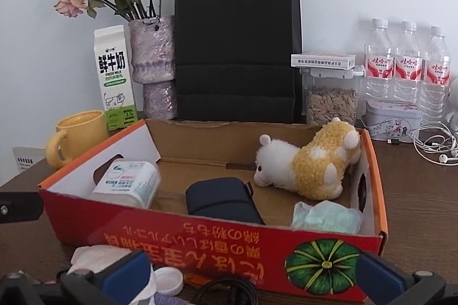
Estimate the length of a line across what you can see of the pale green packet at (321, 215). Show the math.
Real span ≈ 5.9 cm
Opposite edges: (292, 213), (363, 219)
Span in the image = √((363 - 292)² + (219 - 213)²) = 71 px
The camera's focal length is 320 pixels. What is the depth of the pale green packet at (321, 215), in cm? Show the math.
Distance from the camera = focal length · real span / span in the image = 320 · 5.9 / 71 = 26.6 cm
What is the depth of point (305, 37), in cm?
63.0
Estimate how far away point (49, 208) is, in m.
0.278
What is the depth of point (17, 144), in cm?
107.9
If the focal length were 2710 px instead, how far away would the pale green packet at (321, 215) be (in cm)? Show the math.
Distance from the camera = focal length · real span / span in the image = 2710 · 5.9 / 71 = 225.2 cm
